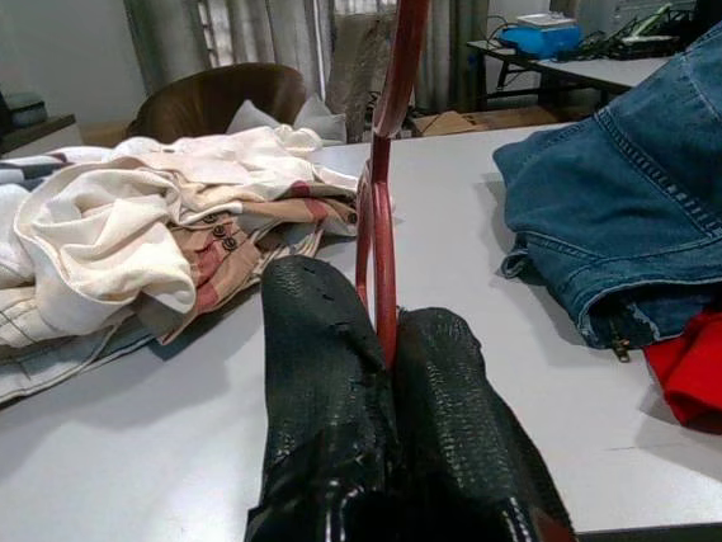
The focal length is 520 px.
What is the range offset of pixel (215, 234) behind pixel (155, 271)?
6.9 cm.

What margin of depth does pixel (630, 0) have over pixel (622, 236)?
107.2 cm.

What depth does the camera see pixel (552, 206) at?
42.1 cm.

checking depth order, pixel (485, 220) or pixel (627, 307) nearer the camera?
Pixel (627, 307).

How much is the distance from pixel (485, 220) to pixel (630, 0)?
129.6 cm.

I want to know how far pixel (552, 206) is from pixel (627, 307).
12.6 cm.

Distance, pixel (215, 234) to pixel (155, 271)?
7.6 cm.

